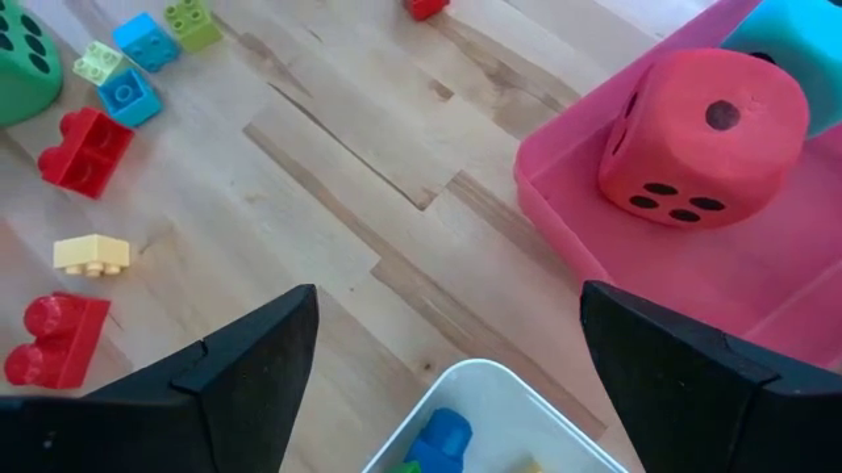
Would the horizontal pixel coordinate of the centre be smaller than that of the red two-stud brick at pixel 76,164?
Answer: No.
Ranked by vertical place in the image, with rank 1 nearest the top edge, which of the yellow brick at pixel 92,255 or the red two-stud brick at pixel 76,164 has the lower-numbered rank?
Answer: The red two-stud brick.
